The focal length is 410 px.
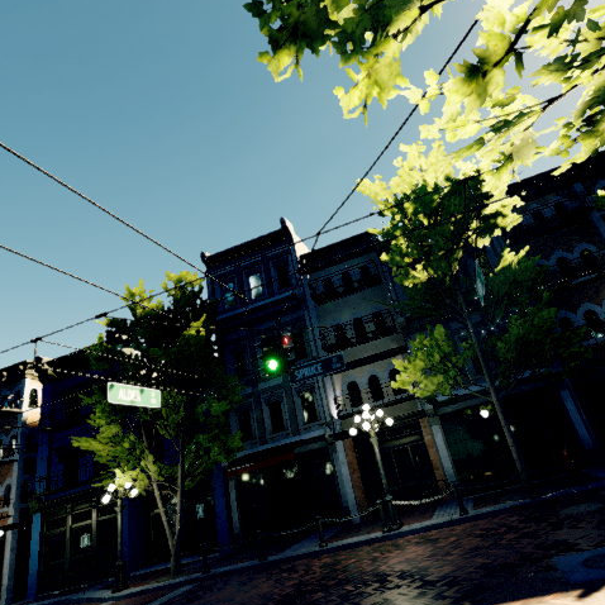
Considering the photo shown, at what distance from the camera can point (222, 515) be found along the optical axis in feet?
59.2

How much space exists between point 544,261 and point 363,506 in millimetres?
12679

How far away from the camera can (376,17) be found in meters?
1.93

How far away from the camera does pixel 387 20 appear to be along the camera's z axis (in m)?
1.90

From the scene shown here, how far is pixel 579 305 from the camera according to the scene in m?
15.5

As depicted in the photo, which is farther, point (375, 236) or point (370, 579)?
point (375, 236)

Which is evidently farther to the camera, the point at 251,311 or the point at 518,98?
the point at 251,311

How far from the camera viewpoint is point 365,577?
826 centimetres

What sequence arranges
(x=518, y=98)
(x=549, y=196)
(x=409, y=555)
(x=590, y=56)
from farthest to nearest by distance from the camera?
1. (x=549, y=196)
2. (x=409, y=555)
3. (x=518, y=98)
4. (x=590, y=56)

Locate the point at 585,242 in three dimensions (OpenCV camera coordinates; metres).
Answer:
(12.08, -2.56, 16.09)

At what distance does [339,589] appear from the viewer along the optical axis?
7.98 m

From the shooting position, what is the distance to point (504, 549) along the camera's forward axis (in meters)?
7.42

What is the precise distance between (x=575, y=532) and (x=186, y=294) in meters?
15.0

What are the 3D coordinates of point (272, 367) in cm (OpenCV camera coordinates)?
(-62, 142, 909)

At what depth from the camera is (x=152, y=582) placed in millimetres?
14697

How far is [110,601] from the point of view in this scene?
14.1 m

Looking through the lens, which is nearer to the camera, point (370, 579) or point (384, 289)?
point (370, 579)

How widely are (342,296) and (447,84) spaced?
58.1ft

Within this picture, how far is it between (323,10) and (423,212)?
10792 millimetres

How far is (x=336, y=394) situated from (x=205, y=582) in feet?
27.0

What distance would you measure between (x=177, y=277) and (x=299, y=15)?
53.5 ft

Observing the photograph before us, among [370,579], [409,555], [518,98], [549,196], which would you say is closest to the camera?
[518,98]

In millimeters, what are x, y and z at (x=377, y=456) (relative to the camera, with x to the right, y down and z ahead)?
(2439, 4881, 12909)
